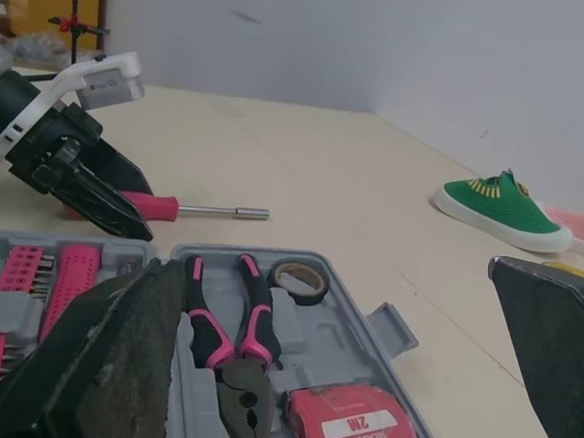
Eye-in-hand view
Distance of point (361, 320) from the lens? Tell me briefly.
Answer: Measured from the camera, point (361, 320) is 29.8 centimeters away.
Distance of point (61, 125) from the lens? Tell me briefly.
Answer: Measured from the camera, point (61, 125) is 31.3 centimeters away.
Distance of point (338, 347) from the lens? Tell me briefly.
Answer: Measured from the camera, point (338, 347) is 28.0 centimeters away.
